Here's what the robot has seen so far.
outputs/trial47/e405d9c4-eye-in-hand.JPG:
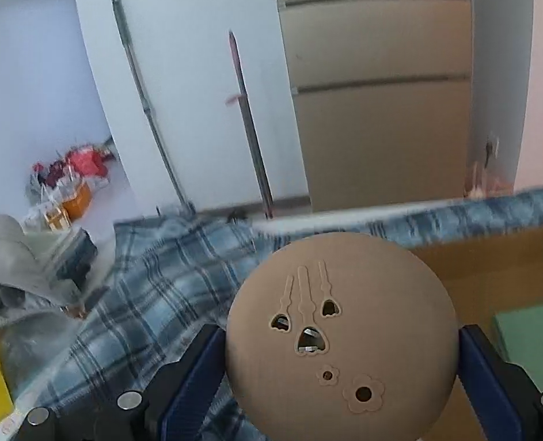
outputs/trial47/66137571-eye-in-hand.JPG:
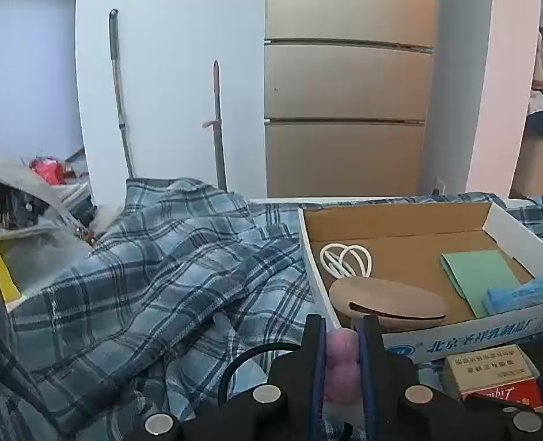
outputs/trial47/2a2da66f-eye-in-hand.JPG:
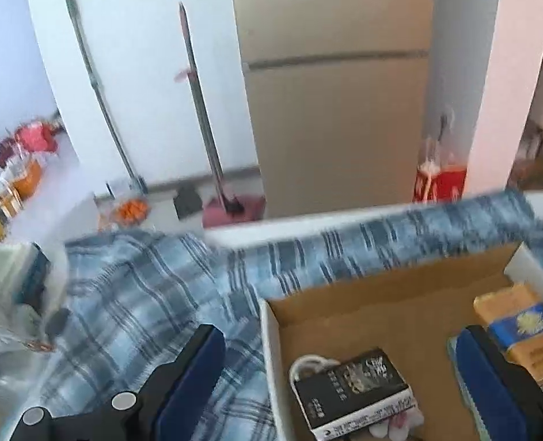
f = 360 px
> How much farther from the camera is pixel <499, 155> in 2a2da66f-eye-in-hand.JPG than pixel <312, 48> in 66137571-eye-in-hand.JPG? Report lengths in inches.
8.3 inches
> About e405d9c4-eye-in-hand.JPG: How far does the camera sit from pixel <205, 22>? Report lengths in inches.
50.0 inches
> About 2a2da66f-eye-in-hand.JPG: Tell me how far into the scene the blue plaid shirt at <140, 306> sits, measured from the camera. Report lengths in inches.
11.8 inches
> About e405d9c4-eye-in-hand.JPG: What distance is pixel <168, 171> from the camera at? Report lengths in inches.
66.1 inches
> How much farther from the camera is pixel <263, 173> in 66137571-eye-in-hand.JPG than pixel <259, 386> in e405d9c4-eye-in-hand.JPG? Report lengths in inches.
61.8 inches
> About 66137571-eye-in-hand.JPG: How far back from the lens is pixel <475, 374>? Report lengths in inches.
7.2 inches
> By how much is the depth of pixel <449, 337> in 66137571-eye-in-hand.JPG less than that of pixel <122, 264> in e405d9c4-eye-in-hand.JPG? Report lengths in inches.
5.3 inches
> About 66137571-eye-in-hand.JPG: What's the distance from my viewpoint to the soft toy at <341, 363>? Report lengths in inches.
4.3 inches
